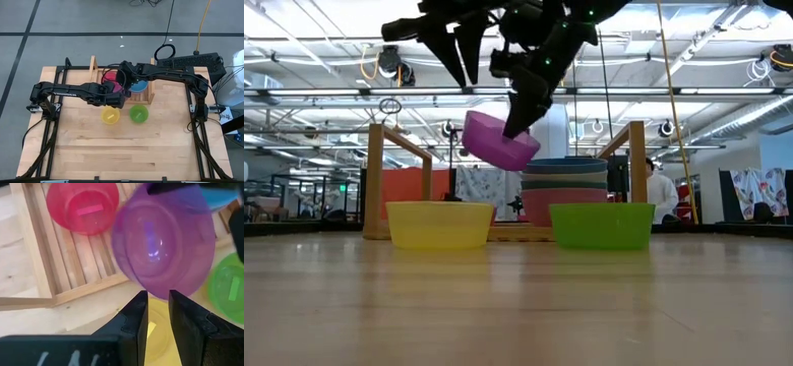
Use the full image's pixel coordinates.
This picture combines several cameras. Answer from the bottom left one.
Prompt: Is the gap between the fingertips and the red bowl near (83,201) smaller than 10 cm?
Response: No

